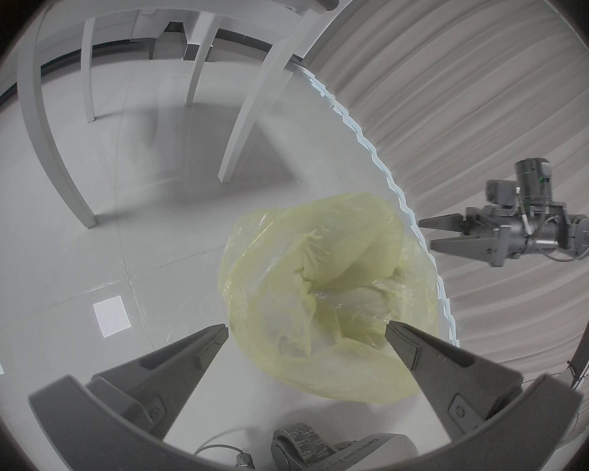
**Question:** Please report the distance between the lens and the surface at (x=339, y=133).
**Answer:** Approx. 1055 mm.

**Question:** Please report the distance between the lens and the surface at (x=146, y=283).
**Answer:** Approx. 262 mm.

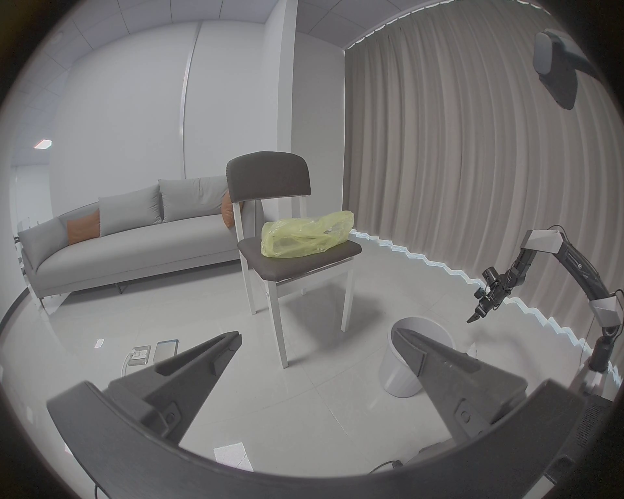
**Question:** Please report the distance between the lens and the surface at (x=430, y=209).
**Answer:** Approx. 1403 mm.

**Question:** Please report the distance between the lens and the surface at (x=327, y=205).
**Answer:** Approx. 2365 mm.

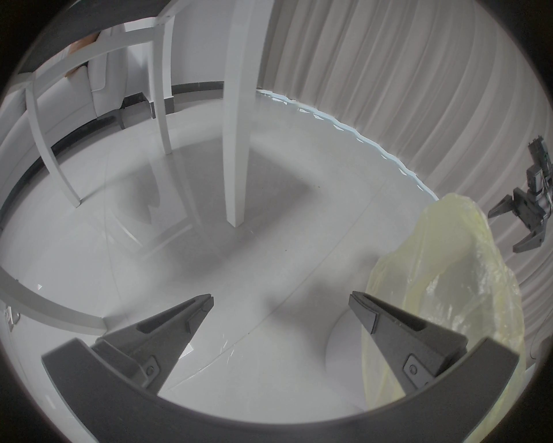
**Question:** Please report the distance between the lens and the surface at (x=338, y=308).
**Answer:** Approx. 245 mm.

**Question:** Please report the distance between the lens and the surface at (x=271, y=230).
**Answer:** Approx. 315 mm.

